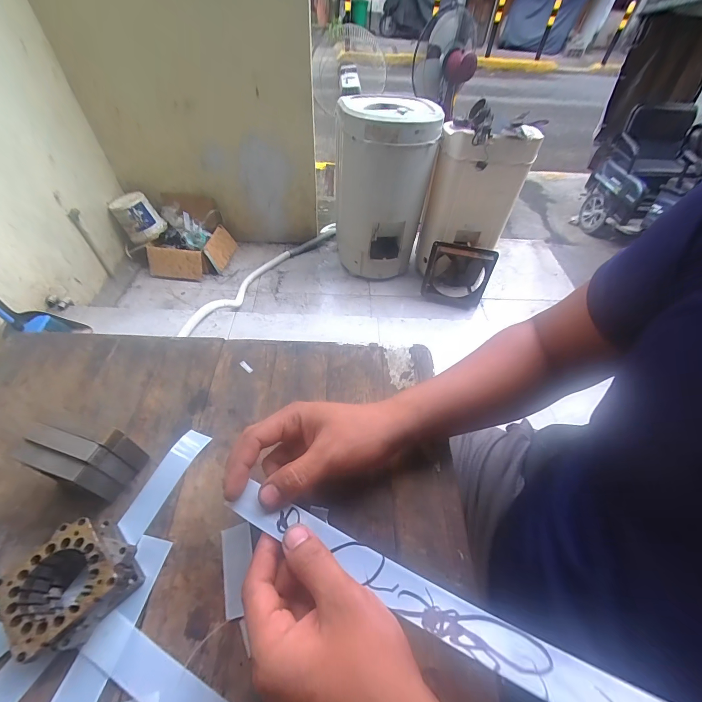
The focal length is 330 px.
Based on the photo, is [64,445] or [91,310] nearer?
[64,445]

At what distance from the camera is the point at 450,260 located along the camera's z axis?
5.656ft

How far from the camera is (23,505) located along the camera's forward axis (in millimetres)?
318

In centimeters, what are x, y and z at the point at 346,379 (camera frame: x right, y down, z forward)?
(-0.6, 3.7, 42.3)

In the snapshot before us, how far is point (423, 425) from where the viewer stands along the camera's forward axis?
0.315 metres

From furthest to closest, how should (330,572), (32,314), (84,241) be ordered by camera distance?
(84,241) > (32,314) > (330,572)

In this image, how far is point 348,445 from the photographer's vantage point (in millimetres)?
266

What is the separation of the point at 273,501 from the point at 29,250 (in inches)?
67.59

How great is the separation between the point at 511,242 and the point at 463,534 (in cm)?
233.5

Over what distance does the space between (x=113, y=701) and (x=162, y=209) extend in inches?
86.20

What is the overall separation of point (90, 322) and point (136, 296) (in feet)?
1.629

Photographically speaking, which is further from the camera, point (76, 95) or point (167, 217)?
point (167, 217)

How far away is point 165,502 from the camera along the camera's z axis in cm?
32.5

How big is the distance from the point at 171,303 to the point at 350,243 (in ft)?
3.200

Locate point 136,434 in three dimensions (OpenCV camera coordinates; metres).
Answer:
(-0.237, 0.092, 0.368)

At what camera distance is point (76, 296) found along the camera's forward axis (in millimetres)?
1556

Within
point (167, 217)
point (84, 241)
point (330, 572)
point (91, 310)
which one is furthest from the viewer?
point (167, 217)

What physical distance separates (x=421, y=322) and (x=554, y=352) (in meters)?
1.144

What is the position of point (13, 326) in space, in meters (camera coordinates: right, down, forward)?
(-1.146, -0.084, 1.133)

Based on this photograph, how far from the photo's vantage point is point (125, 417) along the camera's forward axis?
1.250ft

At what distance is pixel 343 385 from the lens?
1.364ft

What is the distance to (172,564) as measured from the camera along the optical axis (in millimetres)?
294
